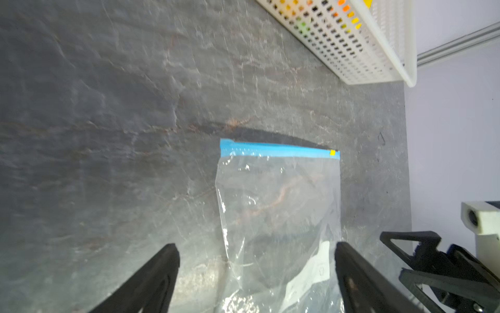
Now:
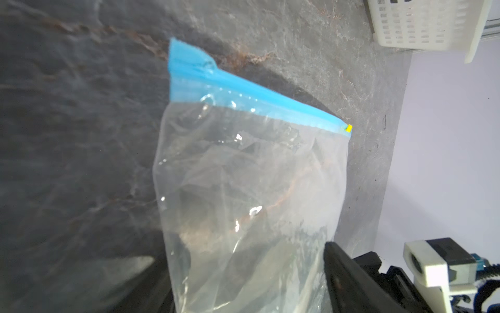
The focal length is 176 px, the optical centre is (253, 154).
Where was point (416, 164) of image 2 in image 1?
[437, 174]
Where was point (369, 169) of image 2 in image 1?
[373, 182]
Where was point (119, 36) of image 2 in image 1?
[182, 128]
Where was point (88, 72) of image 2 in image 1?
[173, 144]
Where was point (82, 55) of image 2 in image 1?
[171, 138]
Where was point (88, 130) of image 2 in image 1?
[172, 165]
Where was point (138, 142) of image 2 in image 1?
[189, 169]
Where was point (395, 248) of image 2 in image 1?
hidden
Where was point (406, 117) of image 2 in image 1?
[414, 130]
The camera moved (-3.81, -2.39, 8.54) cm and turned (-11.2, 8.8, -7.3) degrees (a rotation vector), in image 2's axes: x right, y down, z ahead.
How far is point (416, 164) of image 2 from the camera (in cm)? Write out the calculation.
Match in image 1: (437, 174)
Lens distortion: small
With the camera's turn undone = (437, 174) rotated by (11.2, -8.8, 7.3) degrees = (385, 158)
Disparity in x = 385 - 416 = -31 px
Pixels from centre = 385 - 253 = 132 px
Depth = (focal length · move right - pixels from centre · move ahead) / disparity = (176 · (-3.81) - 132 · 8.54) / (-31) = (-670.56 - 1127.28) / (-31) = -1797.84 / (-31) = 58.0 cm
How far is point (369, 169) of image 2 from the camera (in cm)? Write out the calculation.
Match in image 1: (373, 182)
Lens distortion: small
With the camera's turn undone = (373, 182) rotated by (11.2, -8.8, 7.3) degrees = (333, 158)
Disparity in x = 333 - 369 = -36 px
Pixels from centre = 333 - 253 = 80 px
Depth = (focal length · move right - pixels from centre · move ahead) / disparity = (176 · (-3.81) - 80 · 8.54) / (-36) = (-670.56 - 683.2) / (-36) = -1353.76 / (-36) = 37.6 cm
